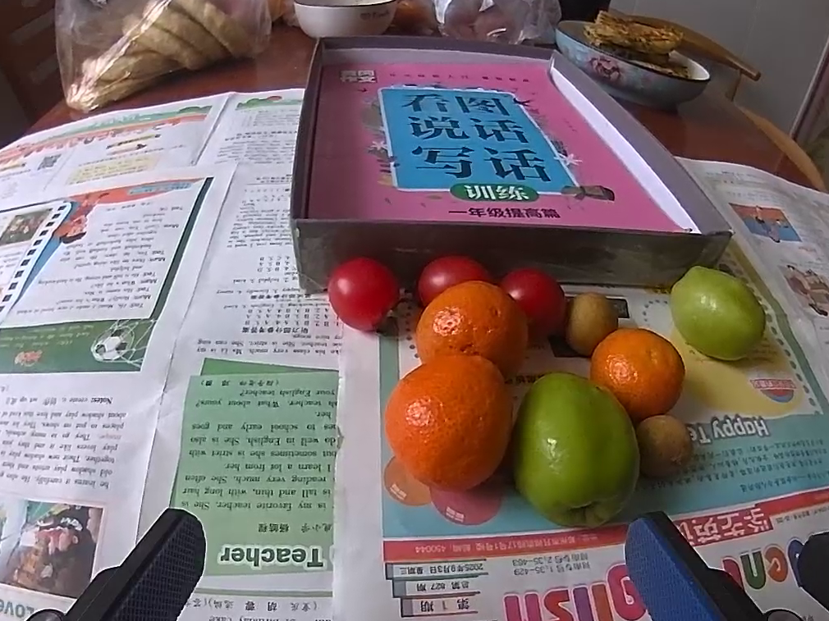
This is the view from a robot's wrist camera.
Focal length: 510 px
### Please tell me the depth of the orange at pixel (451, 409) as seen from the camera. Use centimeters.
15.1 centimeters.

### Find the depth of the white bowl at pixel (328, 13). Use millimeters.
418 millimeters.

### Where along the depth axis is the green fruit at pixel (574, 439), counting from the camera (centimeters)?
15.0 centimeters.

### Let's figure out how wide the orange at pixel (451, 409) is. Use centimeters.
4.0 centimeters.

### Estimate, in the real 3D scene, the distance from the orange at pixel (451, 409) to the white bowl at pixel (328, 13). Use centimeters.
47.1 centimeters.

